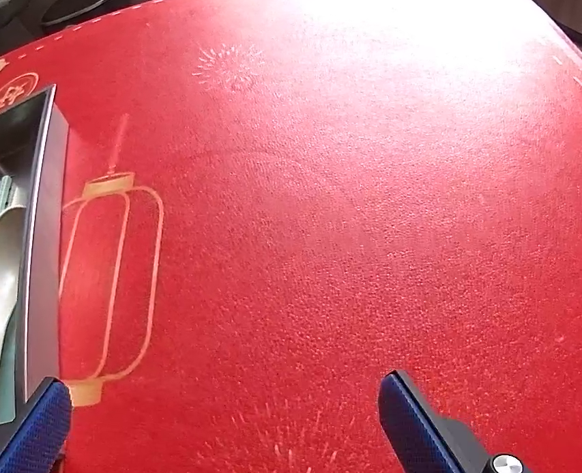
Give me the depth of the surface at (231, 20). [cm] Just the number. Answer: 37.6
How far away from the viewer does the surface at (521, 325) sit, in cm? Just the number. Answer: 18.3
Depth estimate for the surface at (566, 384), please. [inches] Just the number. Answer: 6.4
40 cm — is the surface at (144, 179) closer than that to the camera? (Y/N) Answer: Y
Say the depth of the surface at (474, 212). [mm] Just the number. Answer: 221
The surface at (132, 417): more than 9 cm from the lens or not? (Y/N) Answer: Y
